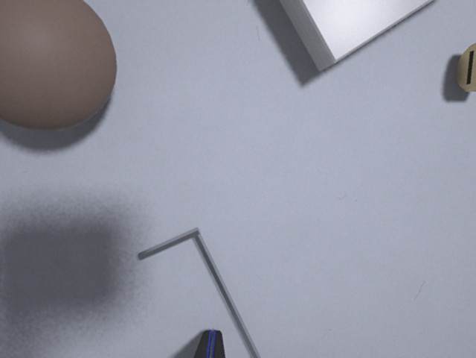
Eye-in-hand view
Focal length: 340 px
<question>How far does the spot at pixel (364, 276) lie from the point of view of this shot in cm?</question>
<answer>13.1</answer>
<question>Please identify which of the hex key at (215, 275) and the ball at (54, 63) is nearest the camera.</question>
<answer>ball</answer>
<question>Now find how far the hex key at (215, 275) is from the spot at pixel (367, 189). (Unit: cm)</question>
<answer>6.4</answer>
